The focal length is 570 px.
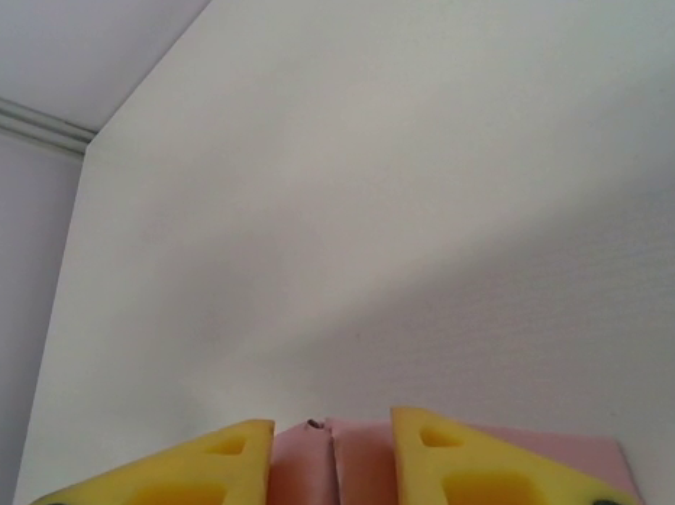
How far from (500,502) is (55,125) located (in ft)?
2.677

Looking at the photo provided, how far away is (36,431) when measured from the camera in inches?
23.20

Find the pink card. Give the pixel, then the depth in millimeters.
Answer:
(330, 498), 79 millimeters

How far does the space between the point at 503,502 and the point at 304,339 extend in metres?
0.196

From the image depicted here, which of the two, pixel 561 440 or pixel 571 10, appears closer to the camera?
pixel 561 440

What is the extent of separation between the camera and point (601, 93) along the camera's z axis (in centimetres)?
17.5

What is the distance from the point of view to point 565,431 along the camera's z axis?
6.31 inches

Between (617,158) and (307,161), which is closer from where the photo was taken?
(617,158)

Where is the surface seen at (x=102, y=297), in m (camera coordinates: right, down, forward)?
(-0.221, 0.042, 0.528)

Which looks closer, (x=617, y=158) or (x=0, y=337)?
(x=617, y=158)

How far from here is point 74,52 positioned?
63.6 centimetres

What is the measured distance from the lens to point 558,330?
169 mm

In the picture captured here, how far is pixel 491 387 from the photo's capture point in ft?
0.596

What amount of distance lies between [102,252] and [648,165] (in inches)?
20.55

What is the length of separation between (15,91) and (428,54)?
0.660m

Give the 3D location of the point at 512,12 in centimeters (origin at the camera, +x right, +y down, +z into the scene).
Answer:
(6.7, -9.2, 21.2)

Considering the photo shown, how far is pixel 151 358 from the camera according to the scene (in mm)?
400

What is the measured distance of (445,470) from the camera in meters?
0.073
